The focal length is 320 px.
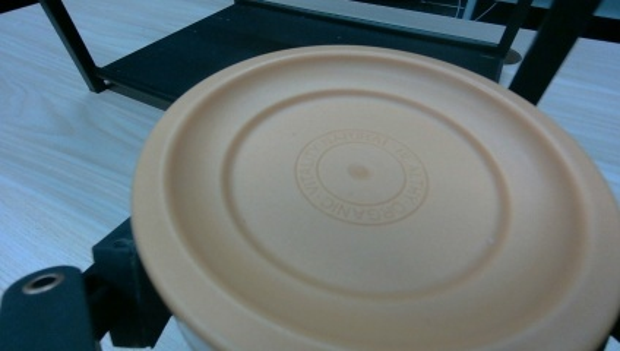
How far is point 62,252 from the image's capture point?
0.514 feet

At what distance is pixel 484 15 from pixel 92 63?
6.507 feet

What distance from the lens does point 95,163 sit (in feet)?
0.661

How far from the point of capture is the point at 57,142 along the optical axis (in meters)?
0.217

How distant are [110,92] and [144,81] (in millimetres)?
40

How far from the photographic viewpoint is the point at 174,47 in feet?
0.957

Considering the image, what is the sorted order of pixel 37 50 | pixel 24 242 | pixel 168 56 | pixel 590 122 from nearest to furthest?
pixel 24 242 < pixel 590 122 < pixel 168 56 < pixel 37 50

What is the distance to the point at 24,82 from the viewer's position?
274 millimetres

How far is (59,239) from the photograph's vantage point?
16.2cm

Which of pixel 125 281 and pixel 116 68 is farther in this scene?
pixel 116 68

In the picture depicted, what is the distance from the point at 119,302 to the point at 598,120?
31.1cm

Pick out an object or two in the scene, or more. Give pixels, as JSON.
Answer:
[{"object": "plate", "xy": [366, 182]}]

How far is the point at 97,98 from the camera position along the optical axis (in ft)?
0.838

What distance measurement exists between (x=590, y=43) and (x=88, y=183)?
18.46 inches

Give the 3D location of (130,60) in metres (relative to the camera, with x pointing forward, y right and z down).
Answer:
(0.271, -0.153, -0.098)

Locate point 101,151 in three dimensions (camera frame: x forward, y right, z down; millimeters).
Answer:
(210, -138, -16)

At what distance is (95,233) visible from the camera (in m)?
0.164

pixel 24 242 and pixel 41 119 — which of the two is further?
pixel 41 119
